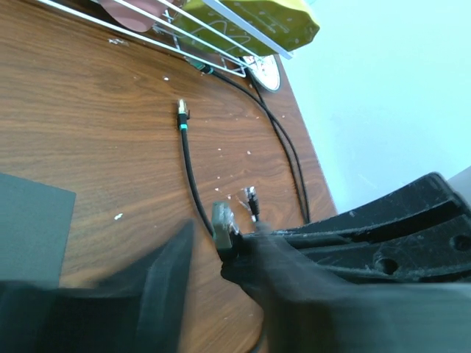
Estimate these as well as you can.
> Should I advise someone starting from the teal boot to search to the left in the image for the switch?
Yes
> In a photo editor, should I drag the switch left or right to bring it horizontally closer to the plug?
Right
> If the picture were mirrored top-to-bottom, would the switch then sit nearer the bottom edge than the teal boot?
No
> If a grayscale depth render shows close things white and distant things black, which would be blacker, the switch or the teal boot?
The teal boot
